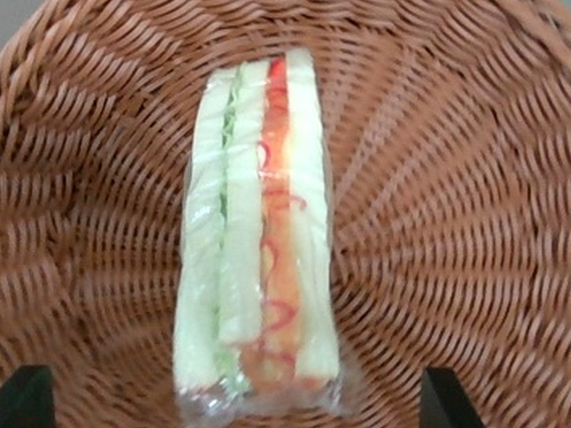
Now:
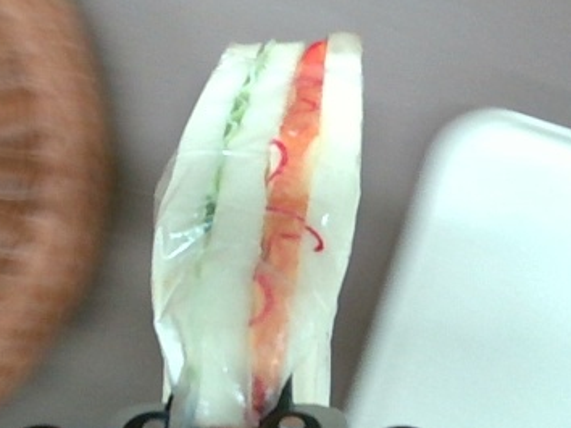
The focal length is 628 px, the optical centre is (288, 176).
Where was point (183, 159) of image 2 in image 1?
moved
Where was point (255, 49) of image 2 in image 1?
moved
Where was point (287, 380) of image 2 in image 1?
moved
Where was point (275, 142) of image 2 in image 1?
moved
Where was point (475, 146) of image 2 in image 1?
out of view
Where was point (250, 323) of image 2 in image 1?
moved
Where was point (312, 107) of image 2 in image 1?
moved
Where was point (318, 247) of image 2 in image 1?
moved
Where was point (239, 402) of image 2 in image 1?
moved
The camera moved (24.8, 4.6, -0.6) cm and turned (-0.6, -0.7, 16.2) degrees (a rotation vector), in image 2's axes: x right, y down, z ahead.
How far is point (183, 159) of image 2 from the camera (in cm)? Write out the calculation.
Match in image 1: it moved, so can't triangulate
Depth ~ 16.3 cm
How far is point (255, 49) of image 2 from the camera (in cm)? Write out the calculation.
Match in image 1: it moved, so can't triangulate
Depth ~ 20.3 cm
